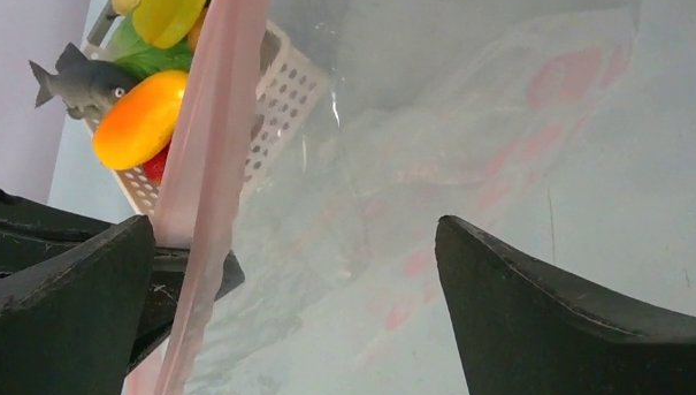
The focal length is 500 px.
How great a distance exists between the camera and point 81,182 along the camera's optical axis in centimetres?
64.2

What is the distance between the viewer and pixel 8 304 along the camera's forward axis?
76mm

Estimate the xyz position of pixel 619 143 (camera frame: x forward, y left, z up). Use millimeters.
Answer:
(327, -169, 35)

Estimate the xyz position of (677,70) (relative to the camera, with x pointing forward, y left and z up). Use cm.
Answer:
(31.9, -20.0, 7.8)

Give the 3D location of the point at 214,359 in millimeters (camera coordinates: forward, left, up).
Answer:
(463, 127, -153)

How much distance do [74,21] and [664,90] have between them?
0.80 m

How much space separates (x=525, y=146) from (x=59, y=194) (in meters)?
0.62

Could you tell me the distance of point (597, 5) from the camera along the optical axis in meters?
0.35

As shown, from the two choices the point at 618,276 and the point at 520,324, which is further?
the point at 618,276

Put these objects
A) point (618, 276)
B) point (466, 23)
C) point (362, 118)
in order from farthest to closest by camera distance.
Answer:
point (362, 118), point (466, 23), point (618, 276)

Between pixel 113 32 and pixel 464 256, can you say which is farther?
pixel 113 32

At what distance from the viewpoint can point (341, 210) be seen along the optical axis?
42.2 centimetres

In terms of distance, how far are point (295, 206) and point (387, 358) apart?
152 mm

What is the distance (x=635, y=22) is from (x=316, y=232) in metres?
0.28

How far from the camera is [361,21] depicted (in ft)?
1.47

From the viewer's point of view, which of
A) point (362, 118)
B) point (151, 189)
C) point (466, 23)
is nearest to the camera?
point (466, 23)

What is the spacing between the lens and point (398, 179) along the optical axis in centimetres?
40.1

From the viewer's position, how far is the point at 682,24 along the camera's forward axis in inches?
12.67

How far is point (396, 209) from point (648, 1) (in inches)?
8.53

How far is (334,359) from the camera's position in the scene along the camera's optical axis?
0.40m

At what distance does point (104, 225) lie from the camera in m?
0.16

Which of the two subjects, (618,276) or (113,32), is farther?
(113,32)
